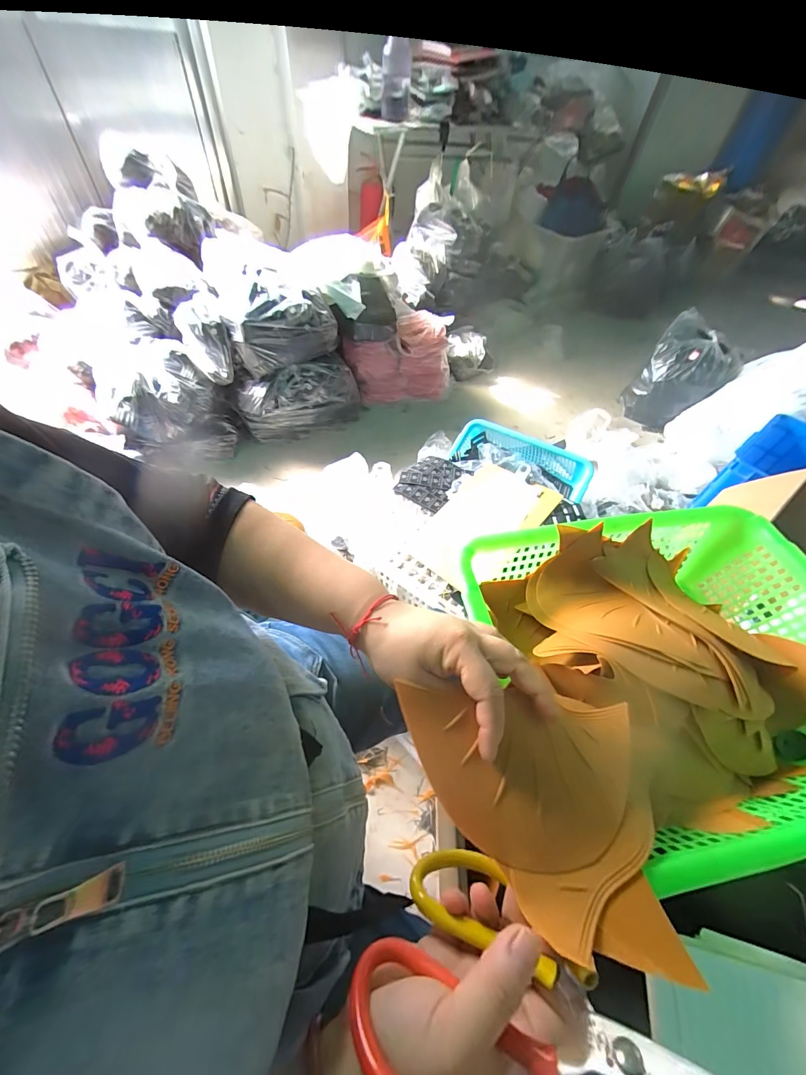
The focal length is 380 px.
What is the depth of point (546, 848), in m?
0.223
